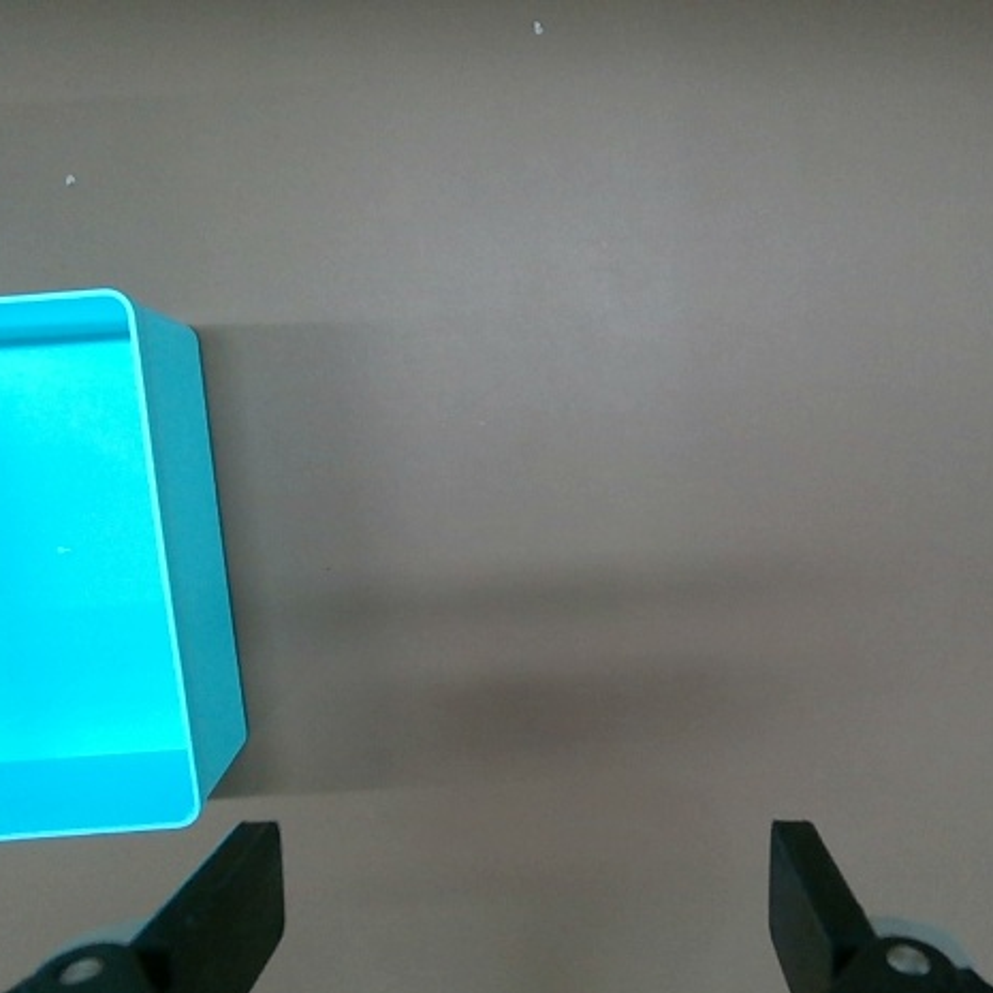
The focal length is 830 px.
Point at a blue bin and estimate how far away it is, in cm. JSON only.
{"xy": [69, 692], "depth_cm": 57.7}
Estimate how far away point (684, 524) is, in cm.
56.7
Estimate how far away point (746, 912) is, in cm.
61.3
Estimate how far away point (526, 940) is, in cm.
61.5
